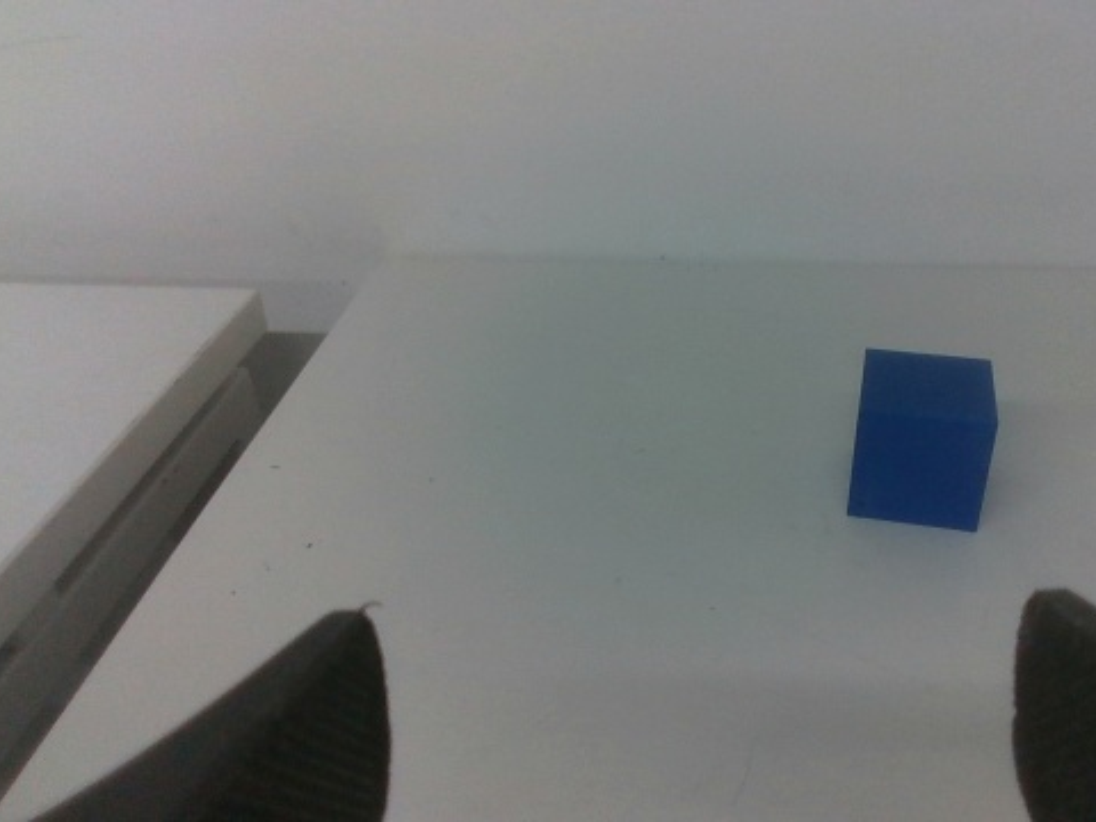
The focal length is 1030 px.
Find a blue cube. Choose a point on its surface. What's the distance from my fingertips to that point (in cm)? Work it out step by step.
Where the fingertips would meet: at (700, 680), depth: about 11.9 cm
Blue cube: at (928, 396), depth: about 38.9 cm
Ahead = object depth - fingertip depth = 38.9 - 11.9 = 27.0 cm
Right of the fingertips: about 9.5 cm
Down from the fingertips: about -3.7 cm
Distance = sqrt(ahead^2 + right^2 + down^2) = sqrt(27.0^2 + 9.5^2 + (-3.7)^2) = 28.9 cm
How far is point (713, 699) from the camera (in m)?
0.33
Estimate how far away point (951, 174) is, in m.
0.59
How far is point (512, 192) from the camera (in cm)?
61.1
